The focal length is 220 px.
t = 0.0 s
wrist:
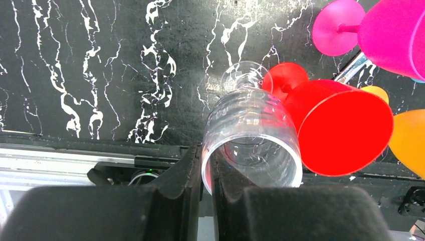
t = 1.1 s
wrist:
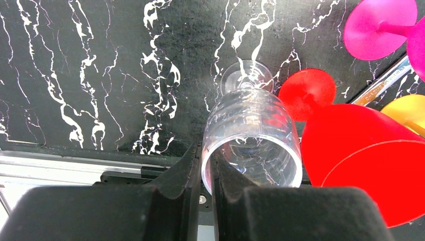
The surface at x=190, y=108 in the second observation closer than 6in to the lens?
no
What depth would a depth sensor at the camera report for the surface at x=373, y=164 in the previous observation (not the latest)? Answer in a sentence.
It's roughly 15.7in from the lens.
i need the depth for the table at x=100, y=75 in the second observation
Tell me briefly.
Estimated at 11.4in.
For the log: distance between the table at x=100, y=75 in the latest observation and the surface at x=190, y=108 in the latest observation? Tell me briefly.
Around 5.1in.
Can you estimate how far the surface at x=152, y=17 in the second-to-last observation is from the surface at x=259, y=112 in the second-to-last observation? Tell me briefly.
Estimated: 9.5in.
